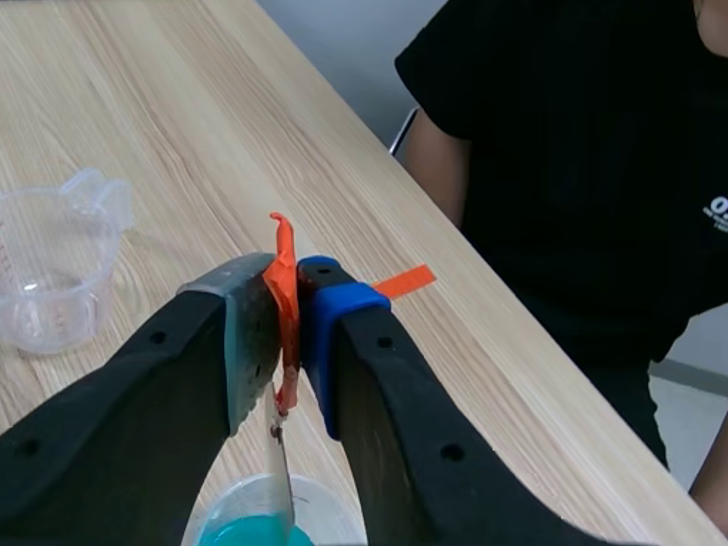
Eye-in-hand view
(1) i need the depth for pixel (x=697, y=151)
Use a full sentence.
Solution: The depth of pixel (x=697, y=151) is 509 mm.
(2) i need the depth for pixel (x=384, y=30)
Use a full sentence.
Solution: The depth of pixel (x=384, y=30) is 882 mm.
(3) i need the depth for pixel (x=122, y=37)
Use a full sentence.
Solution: The depth of pixel (x=122, y=37) is 615 mm.
